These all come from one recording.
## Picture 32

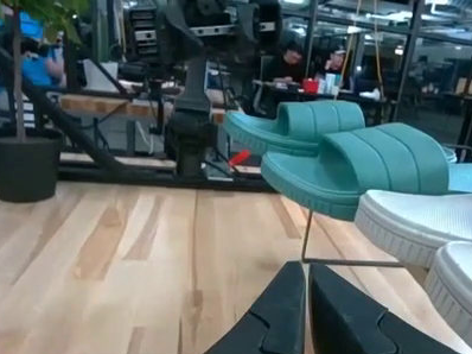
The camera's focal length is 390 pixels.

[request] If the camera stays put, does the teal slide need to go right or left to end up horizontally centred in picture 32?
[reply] left
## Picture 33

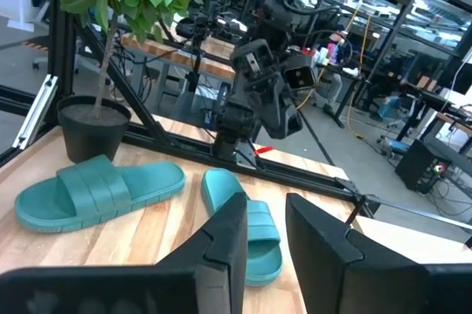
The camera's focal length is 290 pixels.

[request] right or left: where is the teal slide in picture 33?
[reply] left
